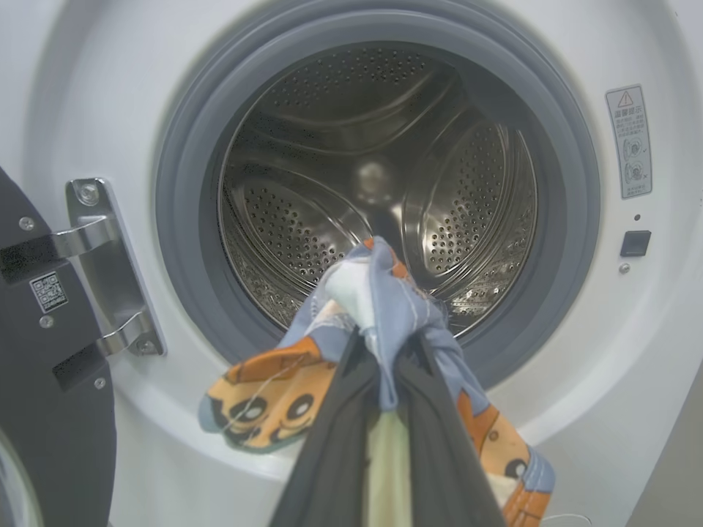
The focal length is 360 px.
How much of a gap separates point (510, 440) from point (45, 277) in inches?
10.33

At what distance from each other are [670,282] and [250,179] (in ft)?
1.84

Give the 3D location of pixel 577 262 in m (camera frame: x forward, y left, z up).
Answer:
(0.271, -0.183, 0.001)

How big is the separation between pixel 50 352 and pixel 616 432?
470mm

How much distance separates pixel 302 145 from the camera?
57.6 cm

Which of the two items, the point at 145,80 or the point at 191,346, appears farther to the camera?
the point at 191,346

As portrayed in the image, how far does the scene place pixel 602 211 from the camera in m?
0.26

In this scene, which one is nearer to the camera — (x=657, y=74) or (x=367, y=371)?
(x=367, y=371)

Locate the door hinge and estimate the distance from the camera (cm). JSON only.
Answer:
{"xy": [102, 271], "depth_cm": 27.5}

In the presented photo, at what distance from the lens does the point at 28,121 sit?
0.23 meters

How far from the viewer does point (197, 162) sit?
256mm

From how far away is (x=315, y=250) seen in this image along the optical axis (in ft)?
2.13

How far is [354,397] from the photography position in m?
0.07

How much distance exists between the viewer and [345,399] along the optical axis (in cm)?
7.0

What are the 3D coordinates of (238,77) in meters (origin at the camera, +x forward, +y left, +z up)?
(0.236, 0.069, 0.114)

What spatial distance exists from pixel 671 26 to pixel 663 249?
0.16 metres

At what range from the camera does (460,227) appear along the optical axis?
632 mm

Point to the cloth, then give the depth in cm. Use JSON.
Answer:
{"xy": [368, 307], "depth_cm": 8.6}

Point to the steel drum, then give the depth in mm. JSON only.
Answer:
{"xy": [383, 184], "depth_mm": 598}

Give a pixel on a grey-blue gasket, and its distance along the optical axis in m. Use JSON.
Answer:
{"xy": [566, 184], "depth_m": 0.250}

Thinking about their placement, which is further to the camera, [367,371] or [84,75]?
[84,75]
